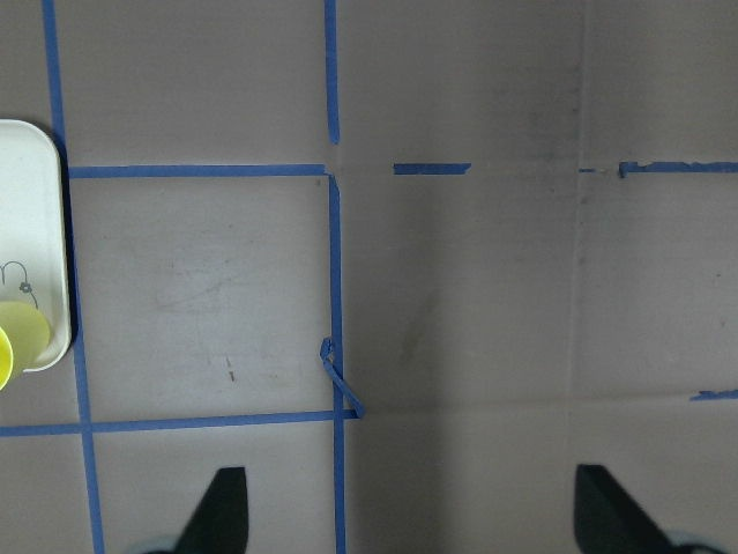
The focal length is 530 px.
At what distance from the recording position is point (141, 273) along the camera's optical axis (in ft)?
1.628

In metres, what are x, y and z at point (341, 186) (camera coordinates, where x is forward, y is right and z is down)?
(0.501, -0.026, -0.085)

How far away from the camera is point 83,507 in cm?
52.3

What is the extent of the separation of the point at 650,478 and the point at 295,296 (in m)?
0.432

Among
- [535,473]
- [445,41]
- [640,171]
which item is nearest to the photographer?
[445,41]

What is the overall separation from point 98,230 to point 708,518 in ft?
2.319

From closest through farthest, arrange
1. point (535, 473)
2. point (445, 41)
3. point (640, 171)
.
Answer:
point (445, 41) → point (640, 171) → point (535, 473)

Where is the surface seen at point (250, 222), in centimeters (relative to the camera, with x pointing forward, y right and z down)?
(49.8, -11.1, -5.1)

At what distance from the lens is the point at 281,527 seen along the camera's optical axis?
545mm

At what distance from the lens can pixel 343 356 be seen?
1.722 feet

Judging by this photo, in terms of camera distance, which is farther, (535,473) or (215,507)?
(535,473)

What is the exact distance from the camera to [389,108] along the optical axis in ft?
1.624

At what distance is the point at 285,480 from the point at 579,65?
0.496 meters

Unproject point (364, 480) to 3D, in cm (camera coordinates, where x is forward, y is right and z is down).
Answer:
(54.6, -0.5, 20.8)

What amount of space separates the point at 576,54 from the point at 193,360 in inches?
18.34

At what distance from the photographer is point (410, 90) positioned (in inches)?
19.46

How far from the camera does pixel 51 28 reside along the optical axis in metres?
0.460

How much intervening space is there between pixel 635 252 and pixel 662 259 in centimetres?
3.0

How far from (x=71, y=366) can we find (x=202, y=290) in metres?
0.142

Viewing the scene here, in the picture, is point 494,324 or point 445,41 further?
point 494,324

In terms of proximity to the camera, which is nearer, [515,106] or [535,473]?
[515,106]

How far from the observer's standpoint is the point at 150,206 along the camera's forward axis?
1.602 ft

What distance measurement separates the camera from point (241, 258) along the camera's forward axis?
1.648 ft
